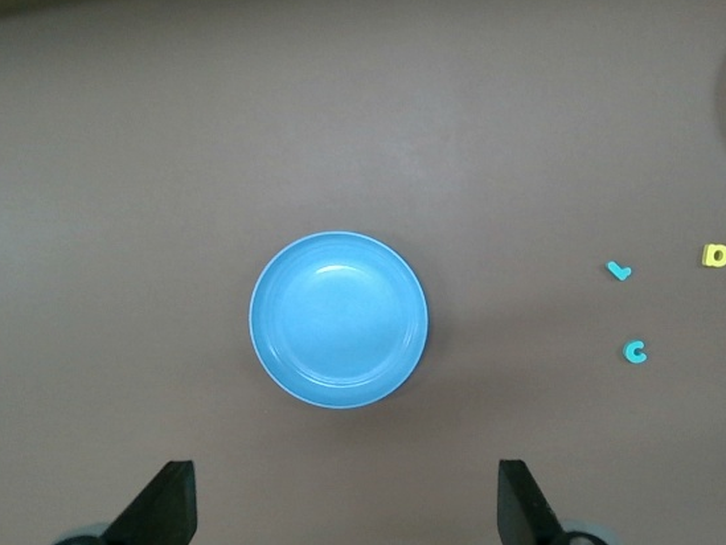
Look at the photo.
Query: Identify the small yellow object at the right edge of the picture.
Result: It looks like a yellow toy letter, partly cut off by the edge of the picture.
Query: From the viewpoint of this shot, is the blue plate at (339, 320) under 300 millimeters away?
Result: no
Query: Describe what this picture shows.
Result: A round blue plate sits on a plain grayish-brown surface, with two small blue letter-shaped pieces and a yellow one to its right and two dark gripper fingers at the bottom edge.
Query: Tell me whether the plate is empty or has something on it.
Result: The plate is empty.
